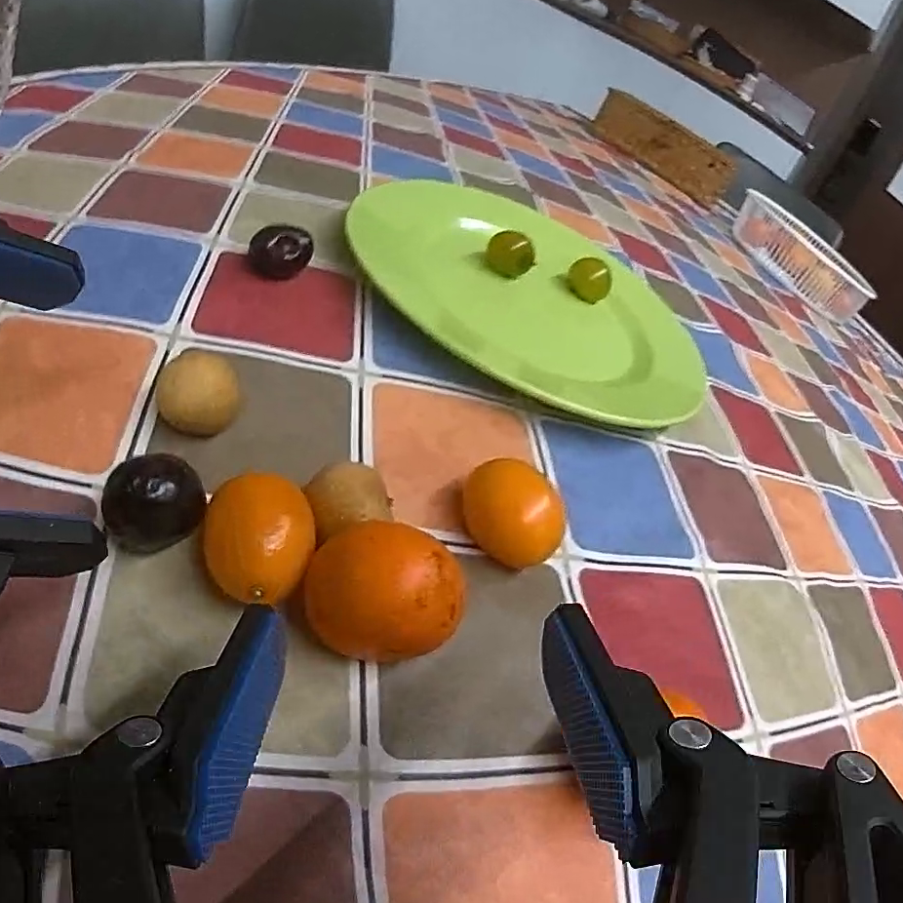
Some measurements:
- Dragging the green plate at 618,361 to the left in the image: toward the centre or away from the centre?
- Toward the centre
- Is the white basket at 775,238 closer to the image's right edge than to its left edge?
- Yes
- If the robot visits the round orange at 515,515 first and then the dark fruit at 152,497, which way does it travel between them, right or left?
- Left
